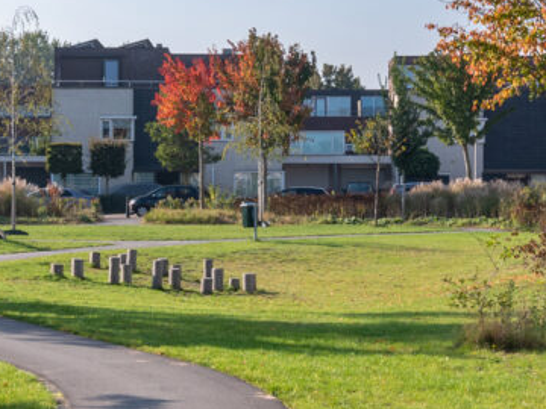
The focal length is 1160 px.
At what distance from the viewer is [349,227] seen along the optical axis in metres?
45.1

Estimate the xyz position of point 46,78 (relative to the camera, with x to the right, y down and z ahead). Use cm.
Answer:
(-1409, -786, 7108)

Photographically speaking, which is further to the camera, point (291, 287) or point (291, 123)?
point (291, 123)

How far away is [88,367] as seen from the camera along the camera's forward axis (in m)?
13.2

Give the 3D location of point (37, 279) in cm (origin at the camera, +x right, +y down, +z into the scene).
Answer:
(-489, 156, 2394)

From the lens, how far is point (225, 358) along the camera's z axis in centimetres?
1379

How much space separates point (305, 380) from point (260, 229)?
101 feet

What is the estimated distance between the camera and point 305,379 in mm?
12404

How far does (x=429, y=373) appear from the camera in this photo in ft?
41.8

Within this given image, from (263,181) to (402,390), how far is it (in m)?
37.4

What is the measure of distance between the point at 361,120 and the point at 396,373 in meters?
52.6

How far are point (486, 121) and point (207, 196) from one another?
603 inches

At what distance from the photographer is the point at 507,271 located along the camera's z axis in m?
25.4

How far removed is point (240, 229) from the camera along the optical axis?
43.6 meters

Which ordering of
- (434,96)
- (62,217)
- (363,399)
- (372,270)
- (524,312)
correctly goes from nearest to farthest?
(363,399), (524,312), (372,270), (62,217), (434,96)

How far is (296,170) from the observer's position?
2991 inches

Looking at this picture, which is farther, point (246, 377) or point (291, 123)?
point (291, 123)

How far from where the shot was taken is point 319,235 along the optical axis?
39.3 m

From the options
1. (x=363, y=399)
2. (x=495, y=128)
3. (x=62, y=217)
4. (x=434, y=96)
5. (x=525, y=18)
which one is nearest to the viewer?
(x=363, y=399)

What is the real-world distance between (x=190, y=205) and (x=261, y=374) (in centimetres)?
3949

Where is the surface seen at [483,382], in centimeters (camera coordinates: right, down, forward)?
(210, 179, 1216)

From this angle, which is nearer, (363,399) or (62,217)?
(363,399)

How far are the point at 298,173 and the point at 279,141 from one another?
23.9 metres
